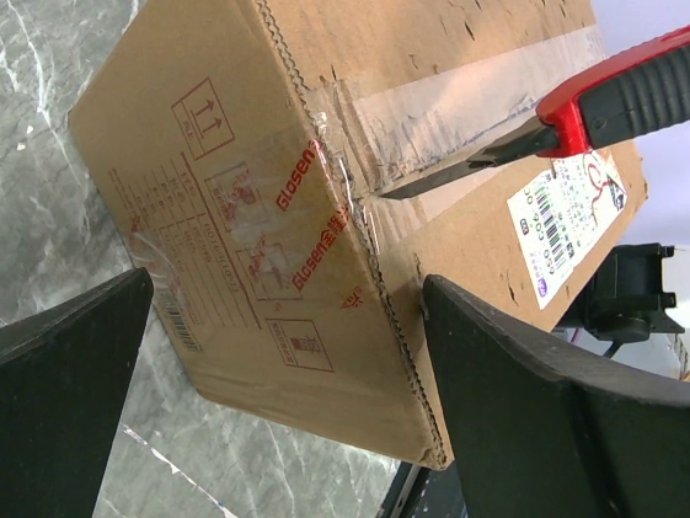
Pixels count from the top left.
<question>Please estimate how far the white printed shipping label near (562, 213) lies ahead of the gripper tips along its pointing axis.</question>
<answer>about 6.8 cm</answer>
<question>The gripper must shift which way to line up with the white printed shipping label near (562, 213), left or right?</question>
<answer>right</answer>
